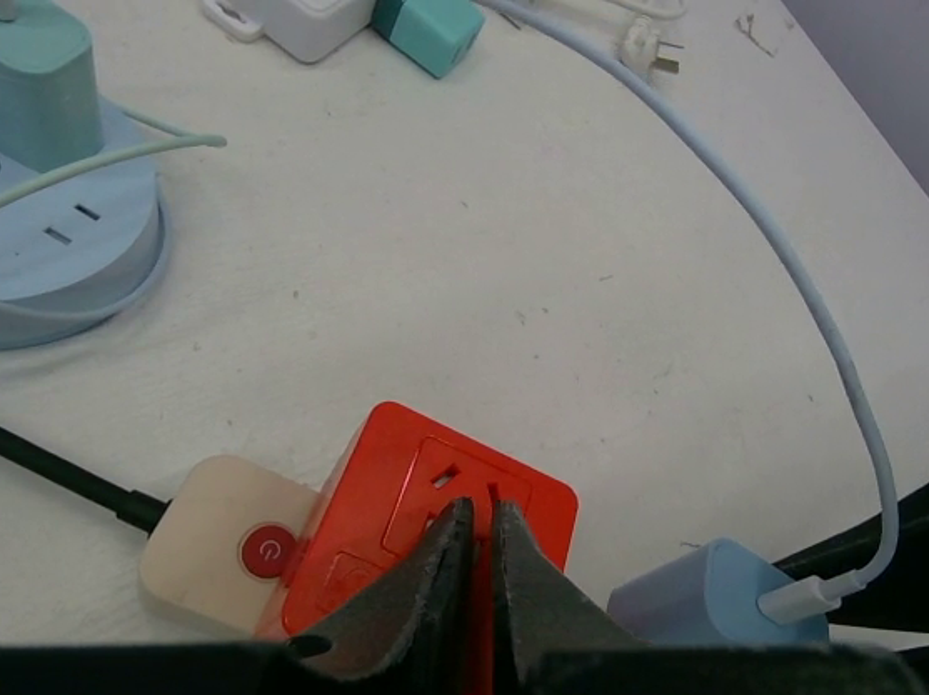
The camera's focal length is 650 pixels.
In this image, the red cube adapter at <422, 459> sits on the gripper's left.
